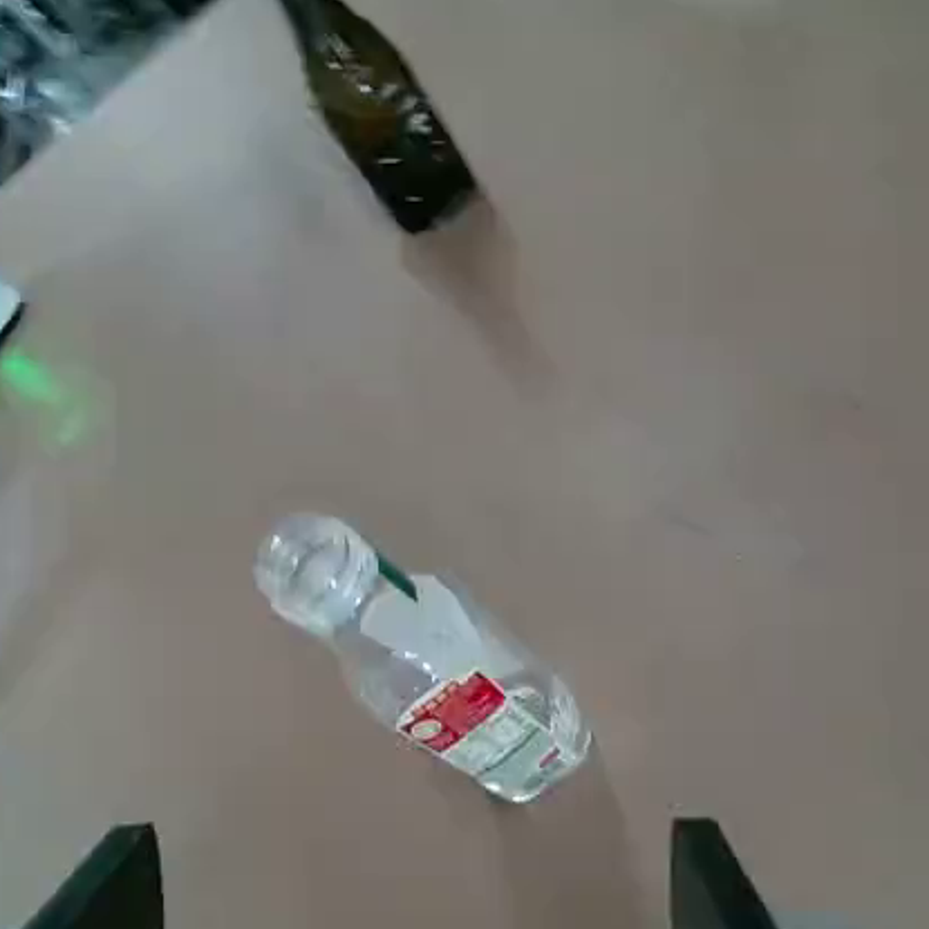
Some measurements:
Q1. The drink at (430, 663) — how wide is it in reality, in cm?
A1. Something like 6.6 cm.

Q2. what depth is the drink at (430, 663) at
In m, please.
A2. 0.351 m or so.

